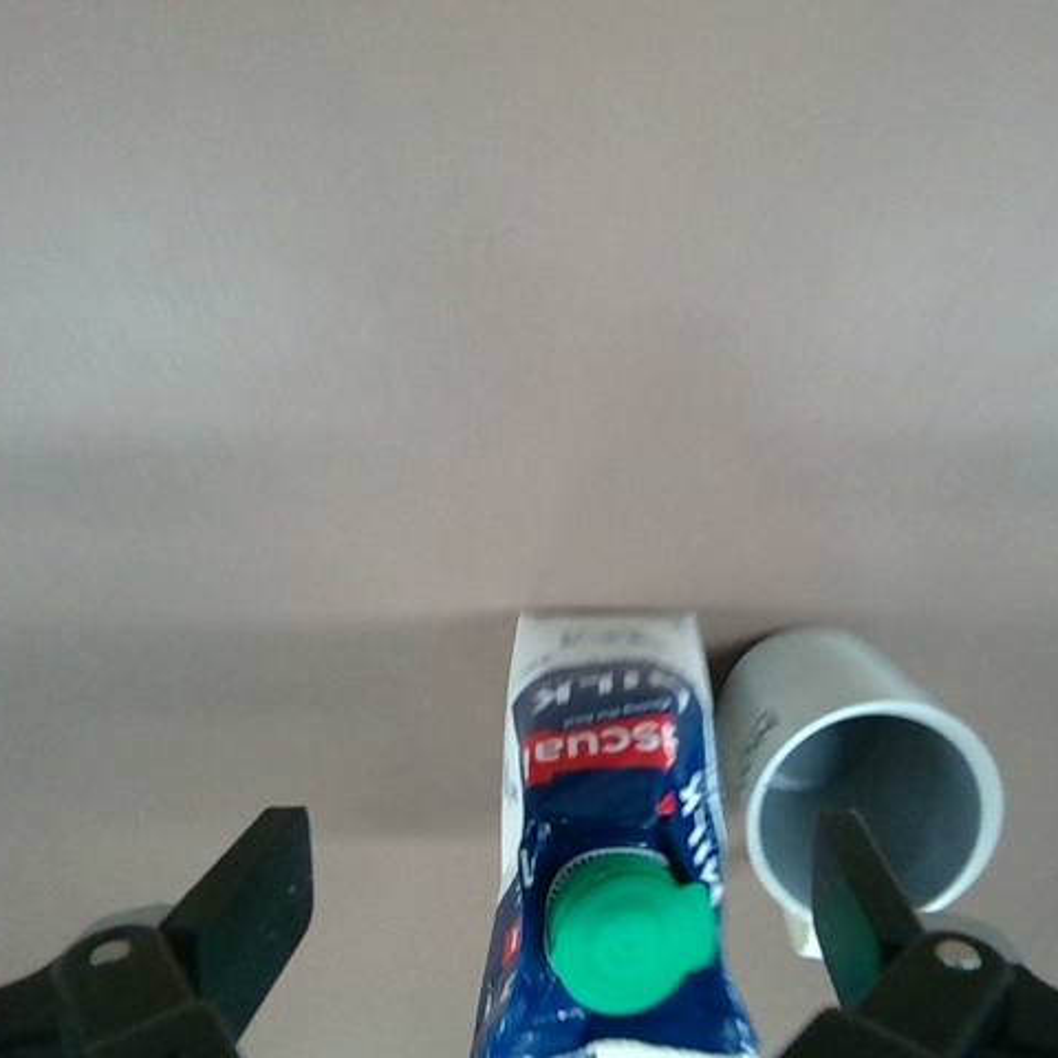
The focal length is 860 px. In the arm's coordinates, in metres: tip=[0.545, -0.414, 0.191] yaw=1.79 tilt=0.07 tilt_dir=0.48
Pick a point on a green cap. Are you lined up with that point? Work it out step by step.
Green cap: at (631, 931)
Where the gripper would land: (567, 794)
Offset right in the image: about 0.013 m
Offset up in the image: about -0.018 m
Image right, in the arm's axes = (cos(yaw), sin(yaw)) = (cos(1.79), sin(1.79)) = (-0.217, 0.976)
Image up, in the arm's axes = (-sin(yaw), cos(yaw)) = (-0.976, -0.217)
Move = offset right * image right + offset up * image up = 0.013 * (-0.217, 0.976) + (-0.018) * (-0.976, -0.217) = (0.015, 0.017) m
New position = tip + move = (0.545, -0.414) + (0.015, 0.017) = (0.560, -0.397) m
Length of the move = sqrt(0.015^2 + 0.017^2) = 0.023 m
Lined up (within 0.02 m)? 0.023 >= 0.02, so no
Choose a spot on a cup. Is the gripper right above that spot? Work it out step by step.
Cup: at (869, 739)
Where the gripper would land: (567, 794)
Offset right in the image: about 0.119 m
Offset up in the image: about -0.052 m, after correcting for the viewing angle (in raw pixels, the point is above the landing spot)
Image right, in the arm's axes = (cos(yaw), sin(yaw)) = (cos(1.79), sin(1.79)) = (-0.217, 0.976)
Image up, in the arm's axes = (-sin(yaw), cos(yaw)) = (-0.976, -0.217)
Move = offset right * image right + offset up * image up = 0.119 * (-0.217, 0.976) + (-0.052) * (-0.976, -0.217) = (0.025, 0.127) m
New position = tip + move = (0.545, -0.414) + (0.025, 0.127) = (0.570, -0.287) m
Length of the move = sqrt(0.025^2 + 0.127^2) = 0.129 m
Lined up (within 0.02 m)? 0.129 >= 0.02, so no
